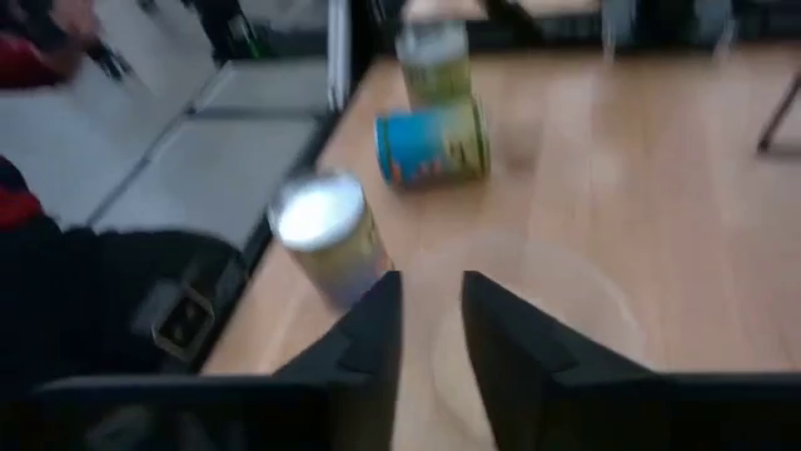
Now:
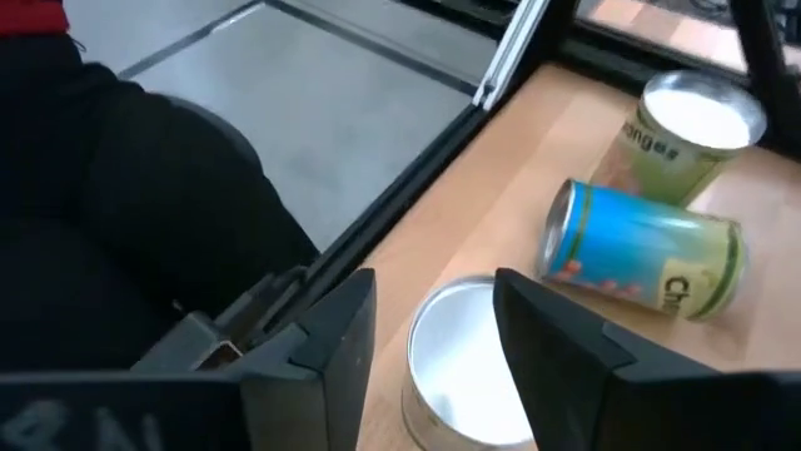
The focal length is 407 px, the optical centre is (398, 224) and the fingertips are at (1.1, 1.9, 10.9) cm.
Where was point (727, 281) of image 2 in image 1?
[479, 131]
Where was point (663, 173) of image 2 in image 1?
[431, 89]
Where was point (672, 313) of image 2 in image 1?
[470, 169]
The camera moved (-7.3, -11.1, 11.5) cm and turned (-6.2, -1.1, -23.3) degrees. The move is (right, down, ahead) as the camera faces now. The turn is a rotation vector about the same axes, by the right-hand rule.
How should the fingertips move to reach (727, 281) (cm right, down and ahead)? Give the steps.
Same point in image 1: (479, 131)
Lens distortion: small
Corrected for the turn = (479, 131) rotated by (6.2, 1.1, 23.3) degrees = (529, 127)
Disparity in x = 529 − 727 = -198 px
Pixels from centre = 529 − 398 = 131 px
Depth = (focal length × move right − pixels from centre × move ahead) / disparity = (407 × (-7.3) − 131 × 11.5) / (-198) = (-2971.1 − 1506.5) / (-198) = -4477.6 / (-198) = 22.6 cm
Right of the camera ≈ 18.6 cm
Down from the camera ≈ 3.2 cm
Offset = (right, down, depth) − fingertips = (18.6, 3.2, 22.6) − (1.1, 1.9, 10.9) = (17.5, 1.3, 11.7) cm
Between the fingers? no
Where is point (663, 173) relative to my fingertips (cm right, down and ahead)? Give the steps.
Same point in image 1: (431, 89)
Lens distortion: small
Corrected for the turn = (431, 89) rotated by (6.2, 1.1, 23.3) degrees = (502, 66)
Disparity in x = 502 − 663 = -161 px
Pixels from centre = 502 − 398 = 104 px
Depth = (focal length × move right − pixels from centre × move ahead) / disparity = (407 × (-7.3) − 104 × 11.5) / (-161) = (-2971.1 − 1196) / (-161) = -4167.1 / (-161) = 25.9 cm
Right of the camera ≈ 17.1 cm
Down from the camera ≈ -3.3 cm
Offset = (right, down, depth) − fingertips = (17.1, -3.3, 25.9) − (1.1, 1.9, 10.9) = (16.0, -5.2, 15.0) cm
Between the fingers? no
